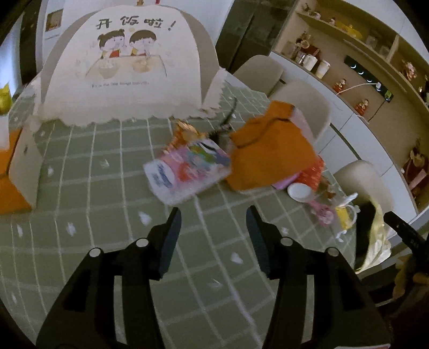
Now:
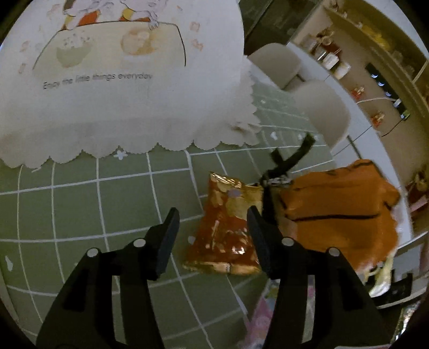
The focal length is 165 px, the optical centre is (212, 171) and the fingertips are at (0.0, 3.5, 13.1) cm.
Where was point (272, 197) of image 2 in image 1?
[219, 140]
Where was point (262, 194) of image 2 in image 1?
[207, 134]
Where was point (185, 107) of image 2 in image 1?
[167, 97]
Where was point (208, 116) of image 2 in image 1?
[181, 102]
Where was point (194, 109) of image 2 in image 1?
[173, 99]
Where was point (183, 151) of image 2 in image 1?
[166, 119]
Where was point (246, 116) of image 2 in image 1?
[210, 103]
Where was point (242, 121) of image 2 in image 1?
[206, 106]
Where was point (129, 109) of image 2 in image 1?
[137, 98]
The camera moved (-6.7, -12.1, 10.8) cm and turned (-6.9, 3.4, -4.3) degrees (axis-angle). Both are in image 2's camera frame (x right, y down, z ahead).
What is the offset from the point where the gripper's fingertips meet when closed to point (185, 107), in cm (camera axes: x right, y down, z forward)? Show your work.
In image 1: (167, 97)
Lens distortion: too large to triangulate
Depth by eye: about 16.9 cm
Right of the camera: about -3.0 cm
Down from the camera: about -7.0 cm
From the fingertips = (right, down, depth) - fingertips = (-3.0, -7.0, 16.9) - (0.0, 3.5, 13.1) = (-3.0, -10.5, 3.8) cm
If I closed now, would that point be between the fingertips? no
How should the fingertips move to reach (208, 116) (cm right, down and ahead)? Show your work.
In image 1: (181, 102)
Lens distortion: too large to triangulate
Depth by eye: about 19.0 cm
Right of the camera: about -0.6 cm
Down from the camera: about -6.6 cm
From the fingertips = (right, down, depth) - fingertips = (-0.6, -6.6, 19.0) - (0.0, 3.5, 13.1) = (-0.6, -10.1, 5.9) cm
If I closed now, would that point be between the fingertips? no
